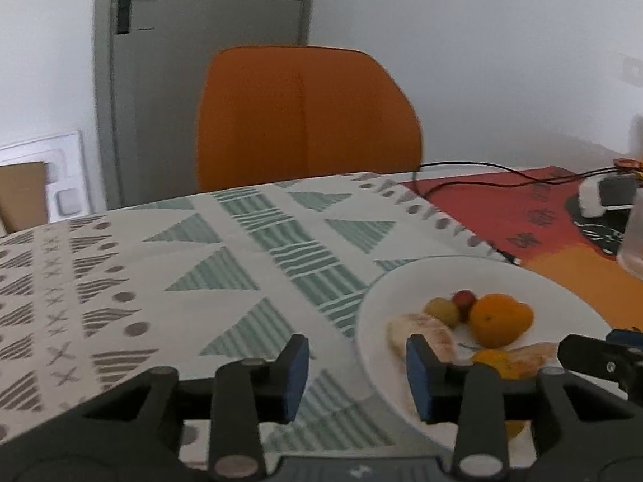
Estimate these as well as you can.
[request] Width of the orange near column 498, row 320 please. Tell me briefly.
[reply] roughly 4.3 cm
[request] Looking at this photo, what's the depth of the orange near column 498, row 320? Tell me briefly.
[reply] Its depth is about 29.2 cm.
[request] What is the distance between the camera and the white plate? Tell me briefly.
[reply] Around 32.0 cm.
